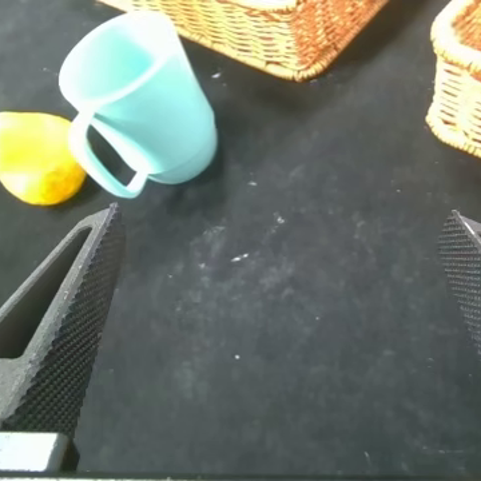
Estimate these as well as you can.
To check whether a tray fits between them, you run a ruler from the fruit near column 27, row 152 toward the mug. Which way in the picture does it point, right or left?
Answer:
Right
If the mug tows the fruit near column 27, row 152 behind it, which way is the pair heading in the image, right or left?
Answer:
Right
